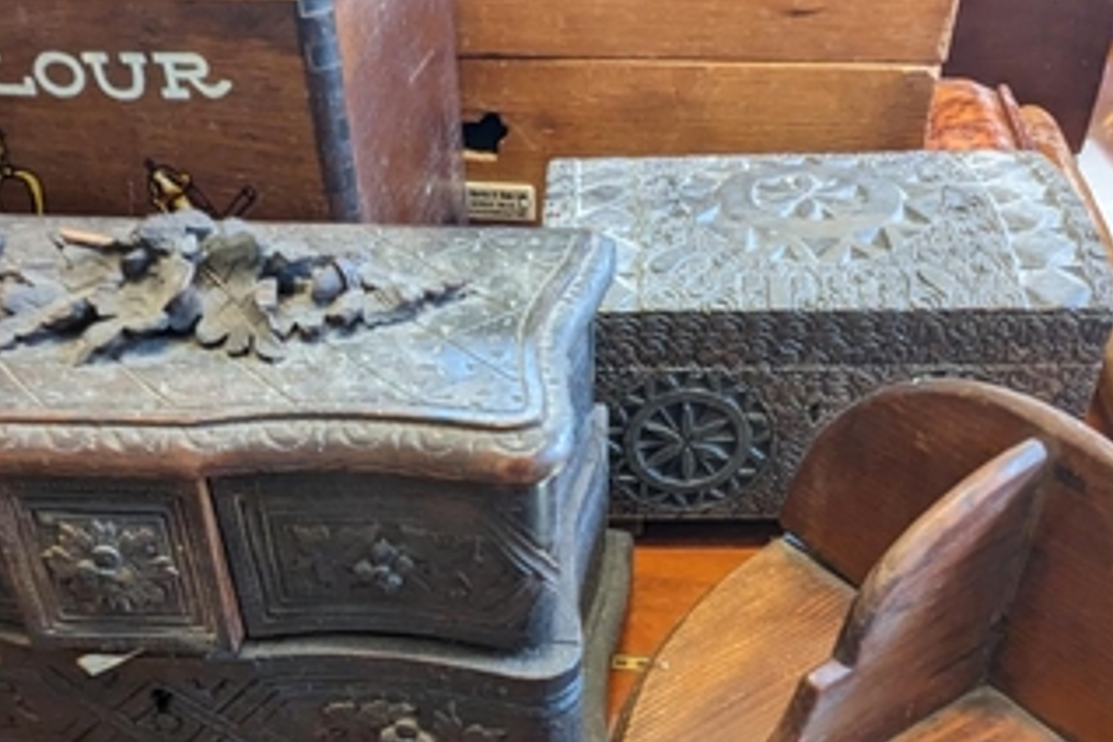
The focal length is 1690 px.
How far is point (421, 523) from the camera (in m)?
0.50
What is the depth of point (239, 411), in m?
0.49
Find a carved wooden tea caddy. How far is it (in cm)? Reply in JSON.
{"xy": [190, 523], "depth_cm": 49.9}
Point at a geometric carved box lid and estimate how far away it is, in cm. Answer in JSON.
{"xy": [176, 348], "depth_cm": 51.3}
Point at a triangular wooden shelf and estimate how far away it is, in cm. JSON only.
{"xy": [957, 719], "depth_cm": 57.9}
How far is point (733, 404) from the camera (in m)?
0.64
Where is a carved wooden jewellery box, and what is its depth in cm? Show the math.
Position in the image: (817, 306)
Edges: (600, 348), (1104, 250)
Apparent span = √((1104 - 600)² + (348 - 250)²) = 513 px
Actual span ≈ 19.3 cm
Distance from the camera = focal length · actual span / apparent span = 1690 · 19.3 / 513 = 63.6 cm
